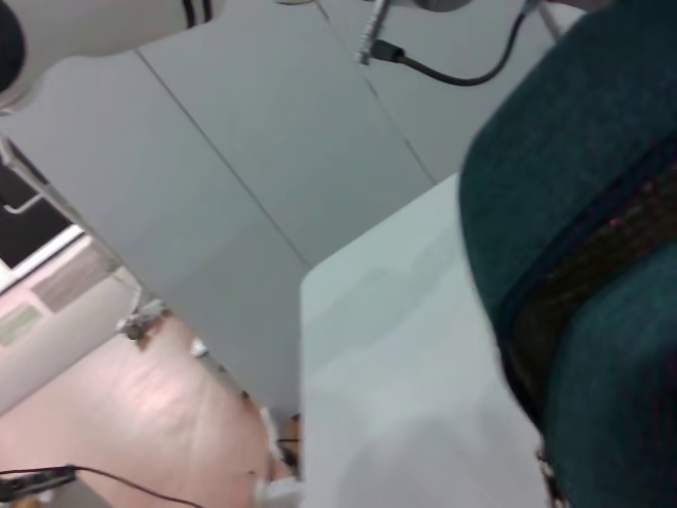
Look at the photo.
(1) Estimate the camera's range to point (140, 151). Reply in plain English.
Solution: Measured from the camera, point (140, 151) is 1.50m away.
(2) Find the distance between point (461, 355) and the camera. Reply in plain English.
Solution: The image puts point (461, 355) at a depth of 0.43m.
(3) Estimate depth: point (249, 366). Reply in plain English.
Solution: In this image, the depth of point (249, 366) is roughly 1.77m.
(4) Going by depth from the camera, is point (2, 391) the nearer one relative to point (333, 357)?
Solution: no
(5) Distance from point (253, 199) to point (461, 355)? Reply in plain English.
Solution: The vector from point (461, 355) to point (253, 199) has a length of 1.17m.
